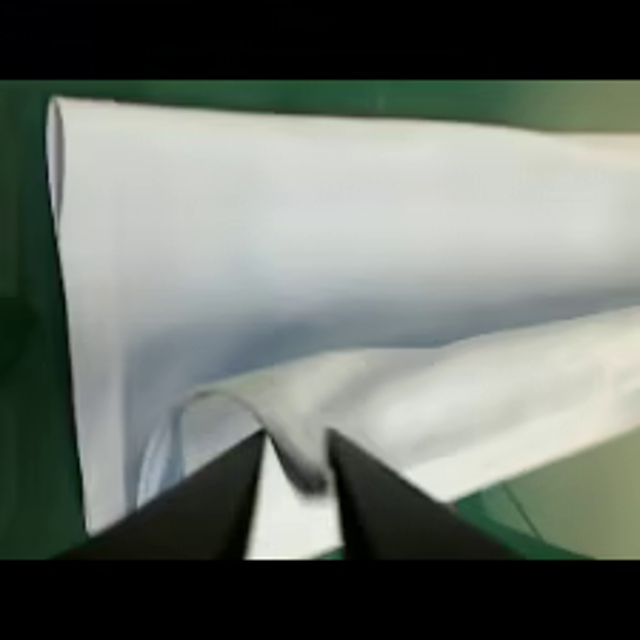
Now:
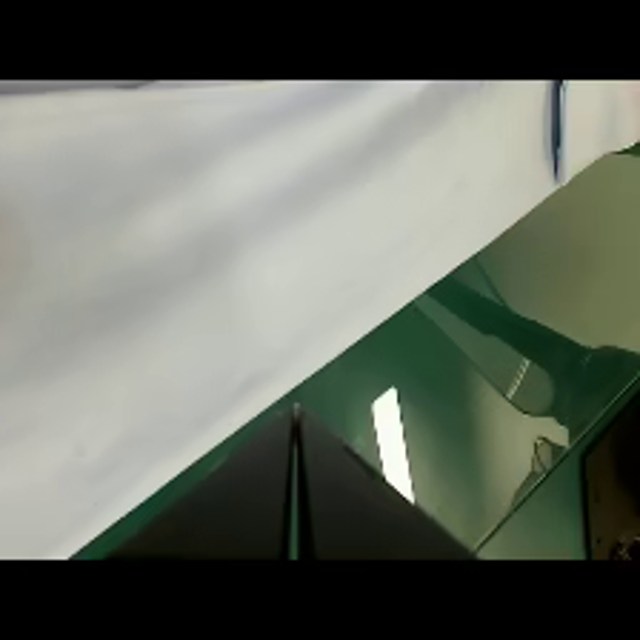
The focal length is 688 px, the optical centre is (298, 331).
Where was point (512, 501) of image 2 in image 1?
out of view
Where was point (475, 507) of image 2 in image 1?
out of view
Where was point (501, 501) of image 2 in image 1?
out of view
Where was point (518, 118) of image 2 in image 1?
out of view
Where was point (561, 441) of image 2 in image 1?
out of view
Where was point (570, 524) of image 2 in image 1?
out of view
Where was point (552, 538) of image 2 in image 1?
out of view
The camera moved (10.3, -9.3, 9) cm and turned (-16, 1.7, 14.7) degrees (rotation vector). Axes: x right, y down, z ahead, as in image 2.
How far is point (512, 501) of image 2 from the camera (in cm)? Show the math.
Match in image 1: out of view, so can't triangulate
Depth by eye: about 48.7 cm
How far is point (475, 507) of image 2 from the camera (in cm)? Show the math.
Match in image 1: out of view, so can't triangulate
Depth by eye: about 45.7 cm
